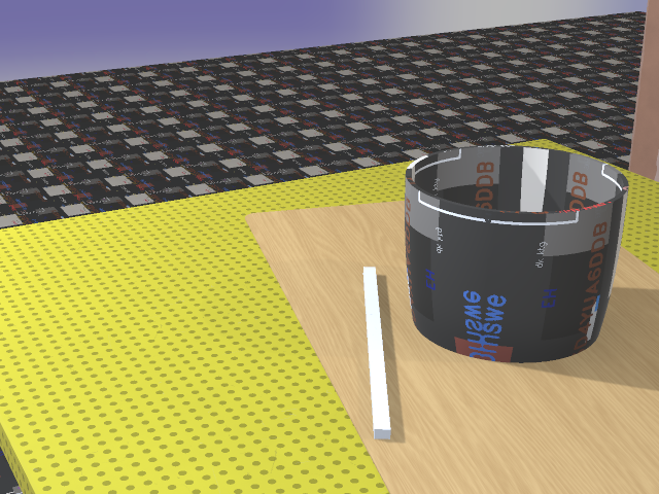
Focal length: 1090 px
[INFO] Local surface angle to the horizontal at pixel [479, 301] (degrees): 85°
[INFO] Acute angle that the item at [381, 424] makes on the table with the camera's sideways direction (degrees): 90°
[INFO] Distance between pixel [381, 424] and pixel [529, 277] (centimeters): 15 cm
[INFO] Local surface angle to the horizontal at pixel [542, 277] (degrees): 87°
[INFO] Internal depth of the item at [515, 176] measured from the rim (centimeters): 11 cm
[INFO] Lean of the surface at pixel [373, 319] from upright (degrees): 89°
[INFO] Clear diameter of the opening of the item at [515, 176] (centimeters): 16 cm
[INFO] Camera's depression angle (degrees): 22°
